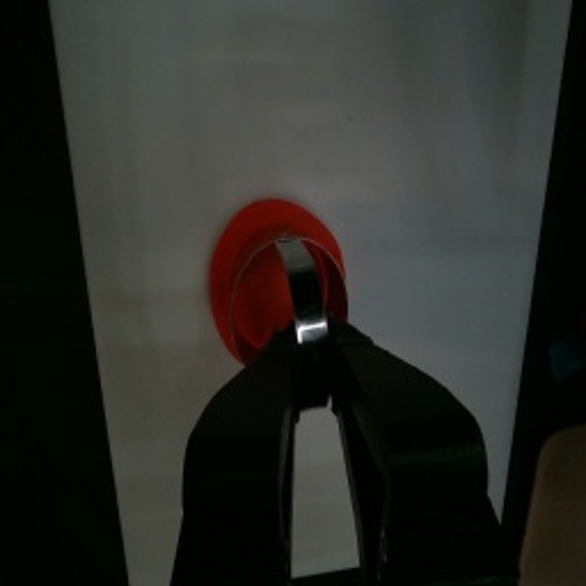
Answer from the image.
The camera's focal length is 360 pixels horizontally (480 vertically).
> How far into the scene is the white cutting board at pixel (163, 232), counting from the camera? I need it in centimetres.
20.2 cm
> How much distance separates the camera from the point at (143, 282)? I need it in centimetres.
20.5 cm
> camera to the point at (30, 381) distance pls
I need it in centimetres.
20.7 cm
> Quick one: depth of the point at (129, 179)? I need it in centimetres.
19.3 cm
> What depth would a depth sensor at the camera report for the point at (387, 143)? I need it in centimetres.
21.0 cm
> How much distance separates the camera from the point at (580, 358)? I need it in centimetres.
26.3 cm
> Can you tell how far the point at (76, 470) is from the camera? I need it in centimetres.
22.3 cm
